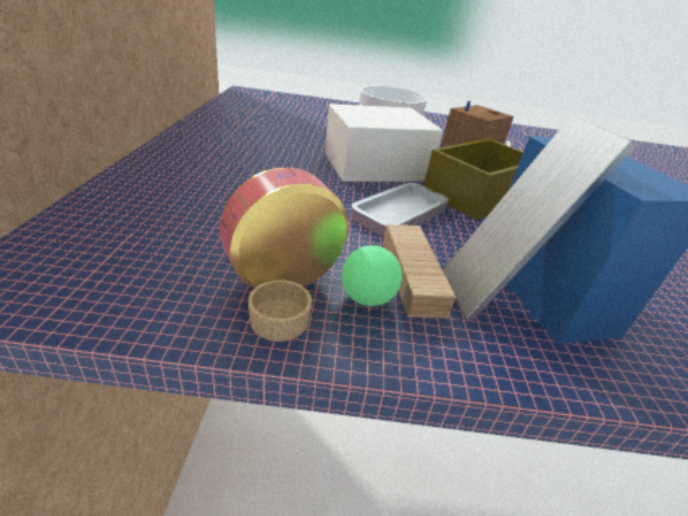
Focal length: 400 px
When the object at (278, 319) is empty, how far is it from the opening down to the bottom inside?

0.014 metres

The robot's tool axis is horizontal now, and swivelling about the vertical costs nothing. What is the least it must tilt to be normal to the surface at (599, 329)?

0 deg

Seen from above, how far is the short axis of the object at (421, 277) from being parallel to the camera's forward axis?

84 deg

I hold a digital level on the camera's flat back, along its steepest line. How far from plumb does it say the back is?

34 deg

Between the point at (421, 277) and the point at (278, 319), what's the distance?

0.109 metres

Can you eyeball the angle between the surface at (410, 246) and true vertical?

90 deg

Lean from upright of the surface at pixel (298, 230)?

0 deg

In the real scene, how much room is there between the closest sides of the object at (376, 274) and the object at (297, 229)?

0.007 metres

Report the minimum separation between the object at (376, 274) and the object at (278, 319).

0.027 metres

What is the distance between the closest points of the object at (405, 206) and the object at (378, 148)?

0.030 metres

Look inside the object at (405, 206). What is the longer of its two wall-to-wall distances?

0.099 metres

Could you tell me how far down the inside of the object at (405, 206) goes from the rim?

0.008 metres

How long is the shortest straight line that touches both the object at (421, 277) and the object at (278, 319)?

0.070 metres

